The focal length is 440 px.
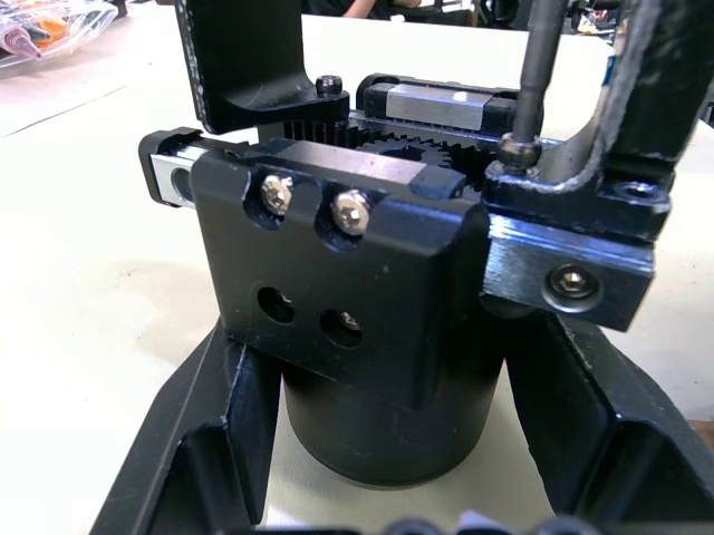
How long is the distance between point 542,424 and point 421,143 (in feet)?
0.164

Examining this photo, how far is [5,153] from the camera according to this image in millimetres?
213

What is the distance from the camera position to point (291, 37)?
0.077 meters

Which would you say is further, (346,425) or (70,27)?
(70,27)

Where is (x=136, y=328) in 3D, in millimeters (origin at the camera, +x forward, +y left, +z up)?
(121, 62, -19)

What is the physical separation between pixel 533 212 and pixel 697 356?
0.100m

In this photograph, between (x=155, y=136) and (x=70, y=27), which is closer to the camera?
(x=155, y=136)

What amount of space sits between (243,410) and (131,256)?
0.349 ft

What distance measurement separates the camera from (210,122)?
2.76 inches

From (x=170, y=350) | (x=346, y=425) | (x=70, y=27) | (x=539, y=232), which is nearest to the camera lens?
(x=539, y=232)

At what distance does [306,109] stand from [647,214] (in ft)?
0.186

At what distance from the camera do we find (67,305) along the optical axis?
127 millimetres

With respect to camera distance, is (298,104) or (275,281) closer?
(275,281)

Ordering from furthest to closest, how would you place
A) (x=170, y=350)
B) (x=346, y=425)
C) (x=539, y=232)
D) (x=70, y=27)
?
(x=70, y=27), (x=170, y=350), (x=346, y=425), (x=539, y=232)

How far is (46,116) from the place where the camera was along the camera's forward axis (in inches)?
10.05

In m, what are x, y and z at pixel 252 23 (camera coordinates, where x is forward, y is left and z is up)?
(0.069, 0.017, 0.037)

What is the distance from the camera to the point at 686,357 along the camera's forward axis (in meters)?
0.118

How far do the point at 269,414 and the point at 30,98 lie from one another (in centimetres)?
31.2

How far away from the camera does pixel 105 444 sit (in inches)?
3.66

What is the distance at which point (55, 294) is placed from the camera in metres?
0.131

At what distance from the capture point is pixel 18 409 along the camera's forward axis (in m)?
0.099

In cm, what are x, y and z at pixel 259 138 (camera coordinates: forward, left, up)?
(8.2, 1.9, 2.3)
